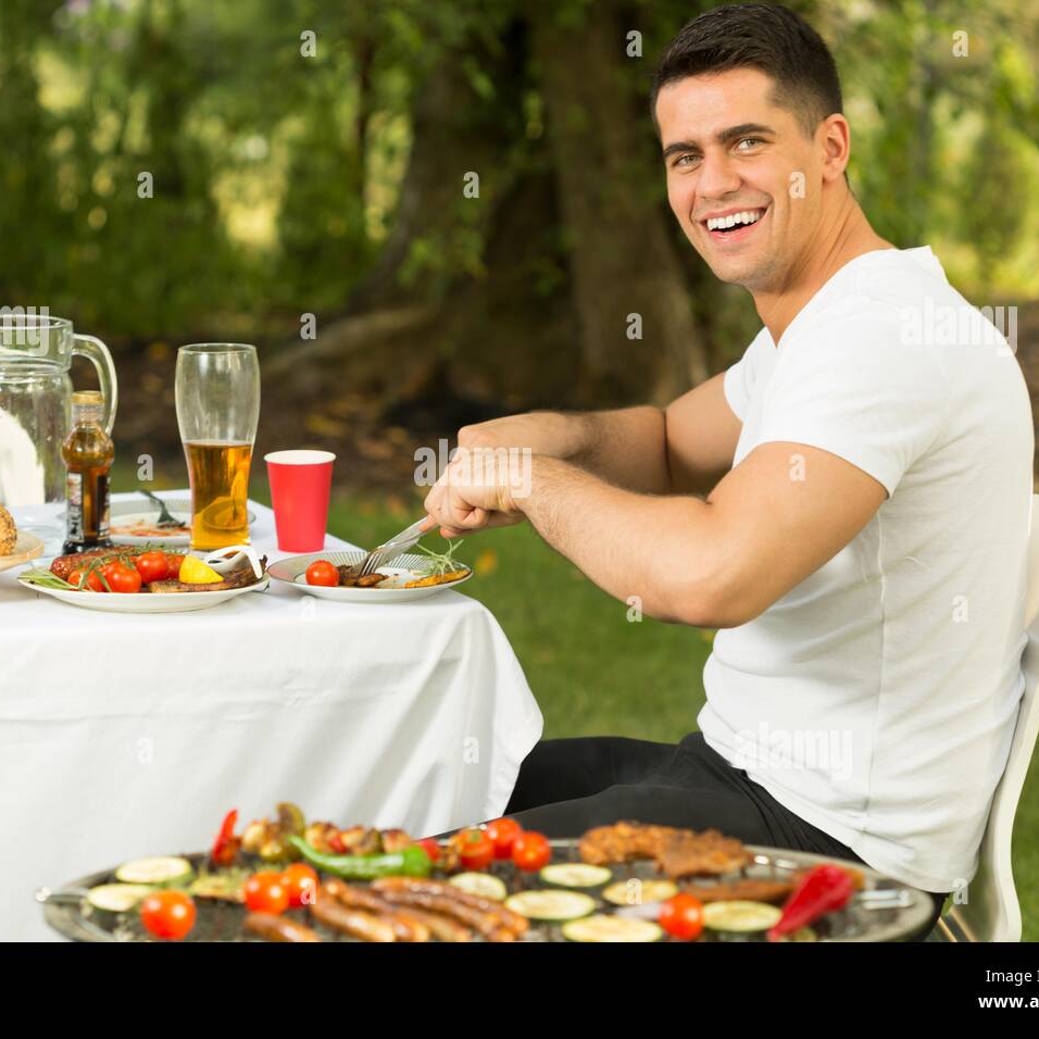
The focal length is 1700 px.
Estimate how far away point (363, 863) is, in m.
1.657
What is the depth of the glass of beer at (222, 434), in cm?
272.7
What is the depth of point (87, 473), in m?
2.639
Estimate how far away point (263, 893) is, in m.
1.566
